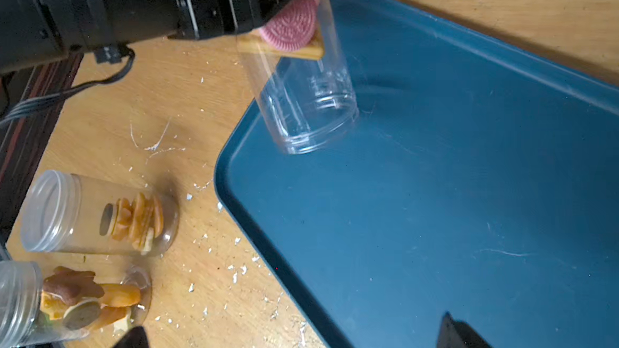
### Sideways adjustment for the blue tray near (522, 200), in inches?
Right by 5.3 inches.

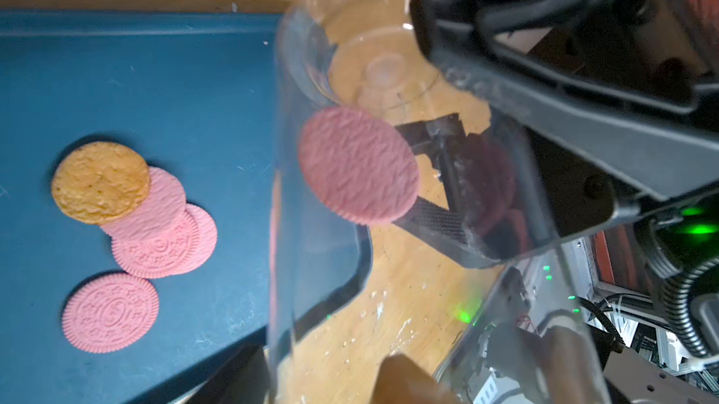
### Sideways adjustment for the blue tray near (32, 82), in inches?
Left by 7.5 inches.

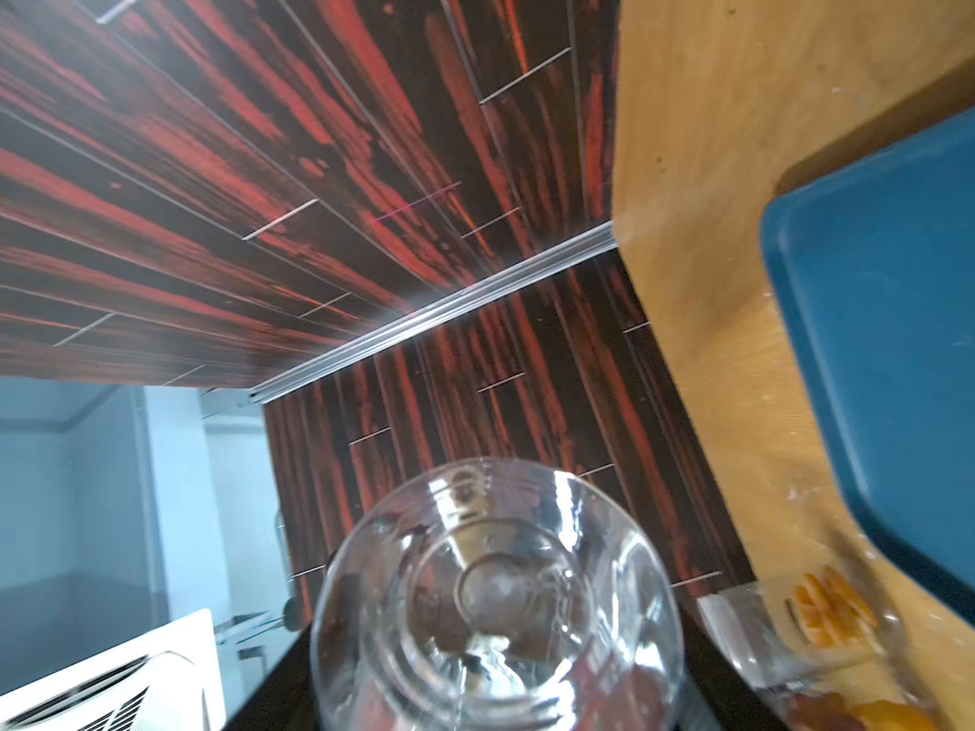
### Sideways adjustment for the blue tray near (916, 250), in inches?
Right by 7.0 inches.

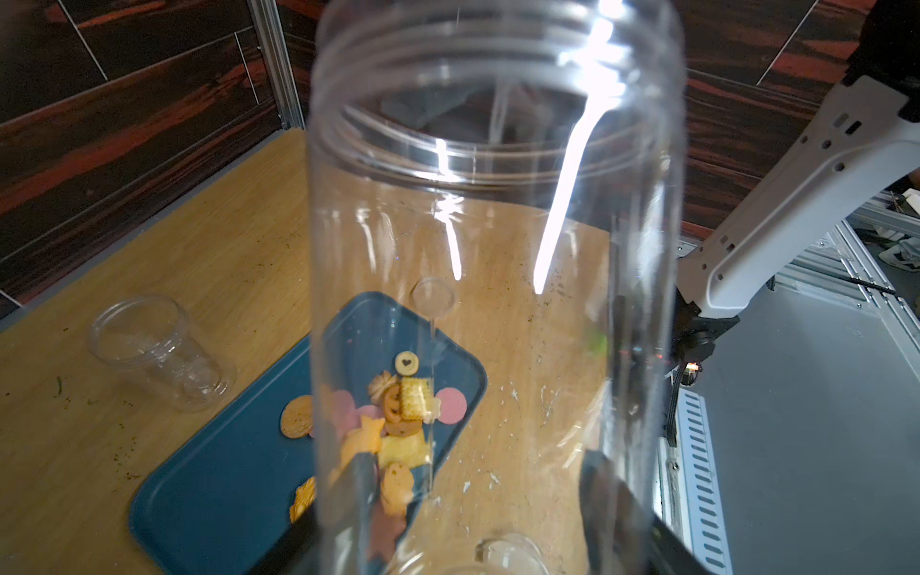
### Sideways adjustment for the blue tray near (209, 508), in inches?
Left by 9.6 inches.

